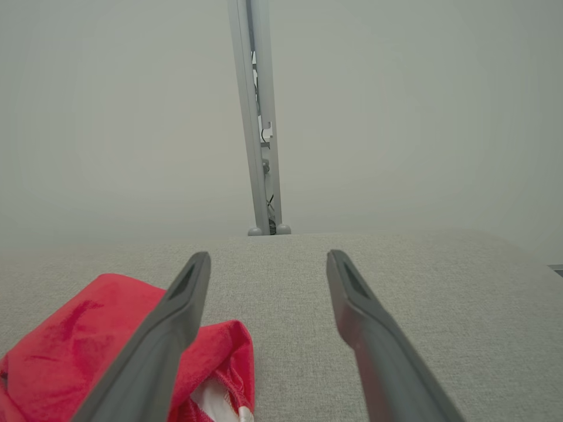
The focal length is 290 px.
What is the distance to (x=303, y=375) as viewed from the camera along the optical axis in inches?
8.77

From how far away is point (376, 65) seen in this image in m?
0.642

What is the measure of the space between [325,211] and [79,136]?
637 mm

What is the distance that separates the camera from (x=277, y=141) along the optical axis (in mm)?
703

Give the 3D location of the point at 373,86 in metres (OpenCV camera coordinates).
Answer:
(0.198, -0.270, 0.657)

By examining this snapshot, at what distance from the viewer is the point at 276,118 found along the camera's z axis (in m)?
0.685

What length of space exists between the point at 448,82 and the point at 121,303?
0.735m

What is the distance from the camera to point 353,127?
68.8 centimetres

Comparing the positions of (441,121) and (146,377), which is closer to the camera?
(146,377)

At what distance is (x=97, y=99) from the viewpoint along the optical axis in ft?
2.143

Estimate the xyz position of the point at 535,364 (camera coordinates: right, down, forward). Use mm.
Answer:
(205, 124, 225)

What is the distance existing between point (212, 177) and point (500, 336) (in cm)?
62.9

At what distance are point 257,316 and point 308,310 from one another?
0.172 ft

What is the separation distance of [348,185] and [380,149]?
11.0cm

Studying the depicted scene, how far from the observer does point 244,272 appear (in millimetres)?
360

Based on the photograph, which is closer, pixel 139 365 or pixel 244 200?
pixel 139 365

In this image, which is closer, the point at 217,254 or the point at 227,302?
the point at 227,302

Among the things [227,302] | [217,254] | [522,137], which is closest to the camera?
[227,302]

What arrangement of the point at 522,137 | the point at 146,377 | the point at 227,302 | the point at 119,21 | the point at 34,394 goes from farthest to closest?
the point at 522,137, the point at 119,21, the point at 227,302, the point at 34,394, the point at 146,377

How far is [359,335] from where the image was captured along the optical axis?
75mm

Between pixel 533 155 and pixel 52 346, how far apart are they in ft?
3.084

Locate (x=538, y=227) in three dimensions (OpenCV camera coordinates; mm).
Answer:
(666, 42, 763)

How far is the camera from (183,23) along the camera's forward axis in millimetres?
607
